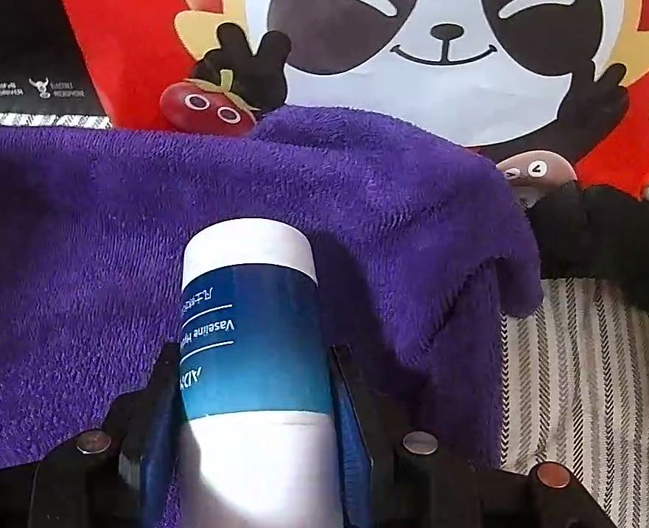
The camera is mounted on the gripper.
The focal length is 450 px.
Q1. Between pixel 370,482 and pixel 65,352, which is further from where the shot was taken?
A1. Pixel 65,352

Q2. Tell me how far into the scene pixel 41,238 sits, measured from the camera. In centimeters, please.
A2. 13.3 centimeters

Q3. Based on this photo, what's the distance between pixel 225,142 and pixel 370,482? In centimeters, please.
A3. 9.4 centimeters

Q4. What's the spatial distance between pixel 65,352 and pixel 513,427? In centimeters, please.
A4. 14.2 centimeters

